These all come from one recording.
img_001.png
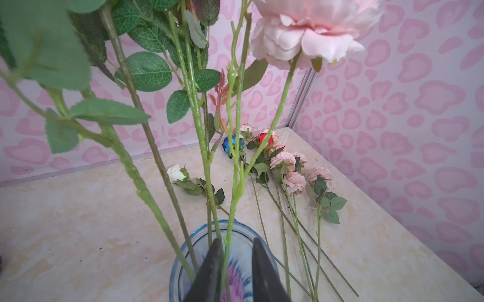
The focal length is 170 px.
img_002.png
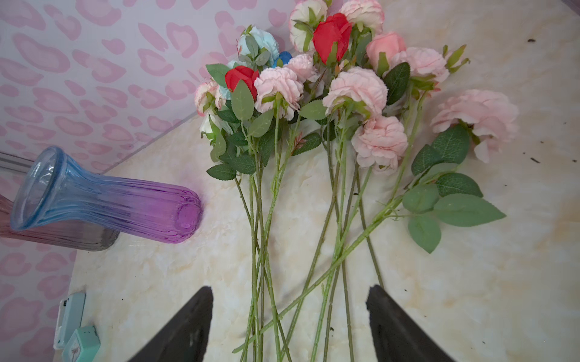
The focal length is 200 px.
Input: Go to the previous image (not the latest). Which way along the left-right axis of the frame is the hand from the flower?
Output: Left
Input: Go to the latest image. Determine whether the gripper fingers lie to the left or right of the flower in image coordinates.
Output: Left
